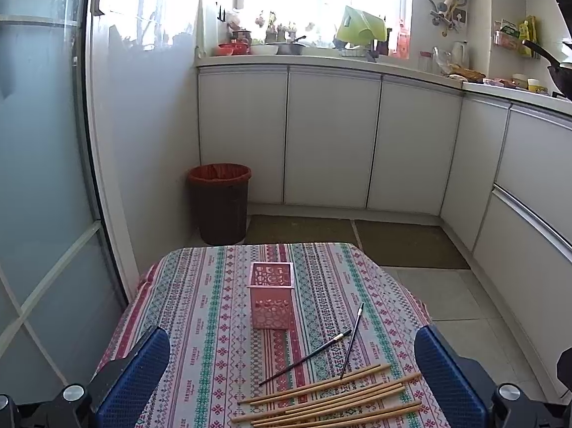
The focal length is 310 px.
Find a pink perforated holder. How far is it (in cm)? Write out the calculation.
Position in the image: (270, 277)
Edge pixels: (271, 262), (271, 328)
Size in the image = 328 - 262 = 66 px
Real size ~ 12.1 cm
Depth = focal length * real size / size in the image = 310 * 12.1 / 66 = 56.8 cm
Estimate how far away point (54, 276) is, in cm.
35.9
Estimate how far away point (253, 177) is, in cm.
141.0
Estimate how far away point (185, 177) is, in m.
1.20
